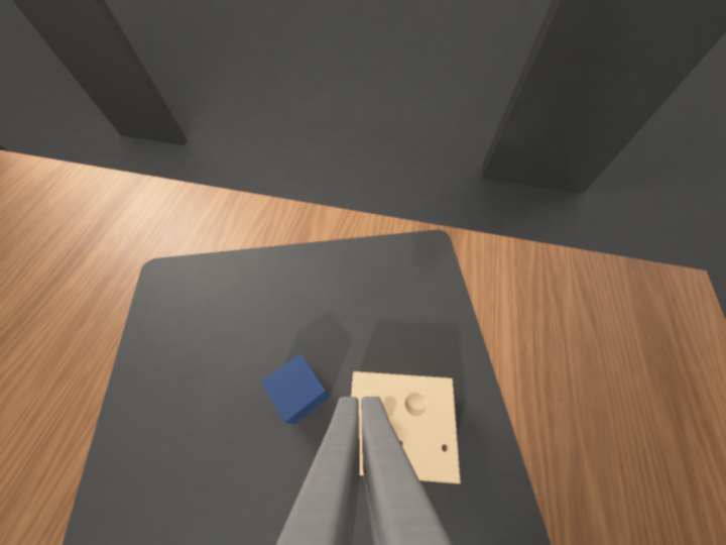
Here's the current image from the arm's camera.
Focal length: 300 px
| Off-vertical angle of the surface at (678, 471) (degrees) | 90 |
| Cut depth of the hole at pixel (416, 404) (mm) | 3 |
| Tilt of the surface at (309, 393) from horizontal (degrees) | 0 |
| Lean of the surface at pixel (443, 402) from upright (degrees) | 90 |
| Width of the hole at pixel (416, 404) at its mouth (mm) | 16 |
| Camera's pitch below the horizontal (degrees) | 60 |
